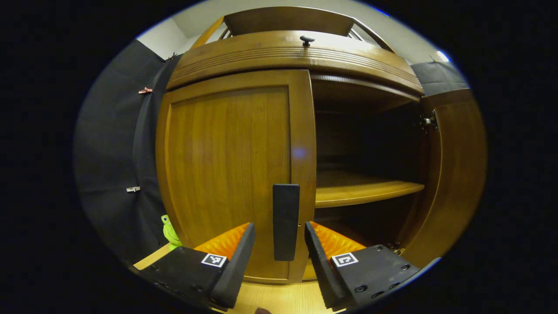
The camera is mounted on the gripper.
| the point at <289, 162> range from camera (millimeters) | 186 |
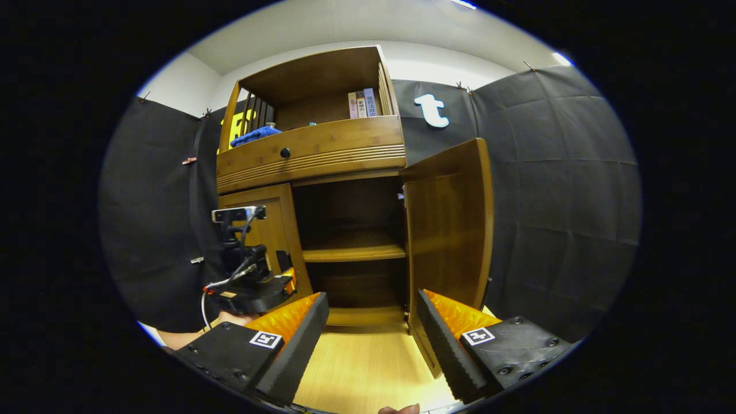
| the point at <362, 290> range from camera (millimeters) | 731 |
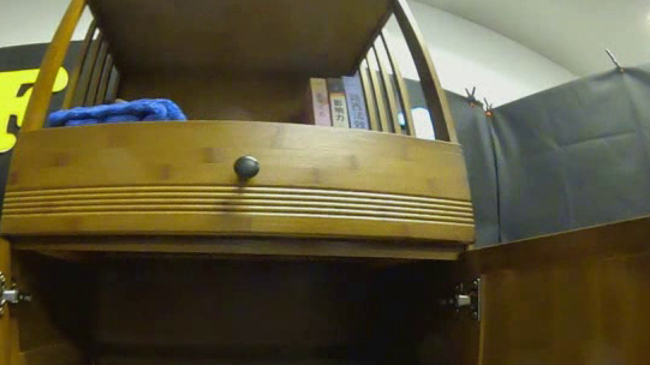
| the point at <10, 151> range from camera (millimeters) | 717 |
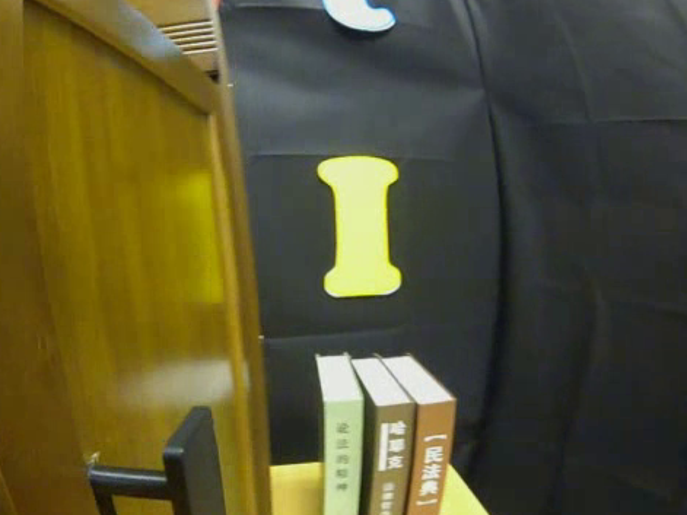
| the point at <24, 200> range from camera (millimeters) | 104 |
